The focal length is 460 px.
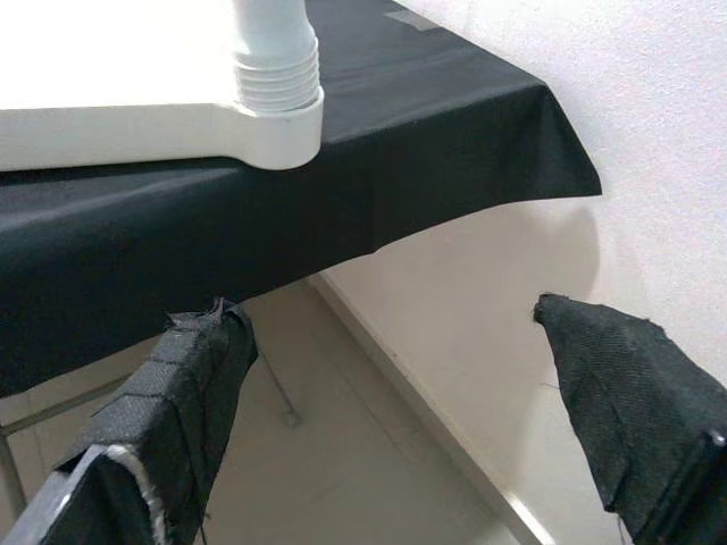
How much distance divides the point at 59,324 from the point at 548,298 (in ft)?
0.95

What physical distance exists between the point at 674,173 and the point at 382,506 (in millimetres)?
680

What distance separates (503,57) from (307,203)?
0.27 m

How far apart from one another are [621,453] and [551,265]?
440 mm

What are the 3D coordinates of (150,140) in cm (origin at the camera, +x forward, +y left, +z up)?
(26.3, 12.3, 7.6)

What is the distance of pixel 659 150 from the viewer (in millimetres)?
358

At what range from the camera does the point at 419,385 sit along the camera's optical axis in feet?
2.80

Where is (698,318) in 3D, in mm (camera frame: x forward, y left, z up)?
(380, -278, -39)

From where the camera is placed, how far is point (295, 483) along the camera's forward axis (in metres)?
0.80

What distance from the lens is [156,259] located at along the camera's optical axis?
0.29 metres

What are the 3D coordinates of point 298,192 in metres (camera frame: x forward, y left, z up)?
(0.315, 0.046, 0.054)

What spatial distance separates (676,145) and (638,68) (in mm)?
66

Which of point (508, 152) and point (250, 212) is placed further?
point (508, 152)

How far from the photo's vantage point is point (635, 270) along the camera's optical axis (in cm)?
41.0

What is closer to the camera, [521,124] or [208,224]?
[208,224]

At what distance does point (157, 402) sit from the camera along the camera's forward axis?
6.6 cm

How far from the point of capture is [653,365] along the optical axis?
70 millimetres

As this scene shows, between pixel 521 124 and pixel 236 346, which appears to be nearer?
pixel 236 346

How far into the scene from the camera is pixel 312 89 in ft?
0.81

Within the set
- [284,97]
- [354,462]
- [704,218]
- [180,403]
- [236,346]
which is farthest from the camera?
[354,462]

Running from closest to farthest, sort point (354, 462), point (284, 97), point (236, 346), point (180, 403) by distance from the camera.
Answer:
point (180, 403), point (236, 346), point (284, 97), point (354, 462)

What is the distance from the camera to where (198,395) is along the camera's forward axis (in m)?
0.07

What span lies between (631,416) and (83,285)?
0.29 m
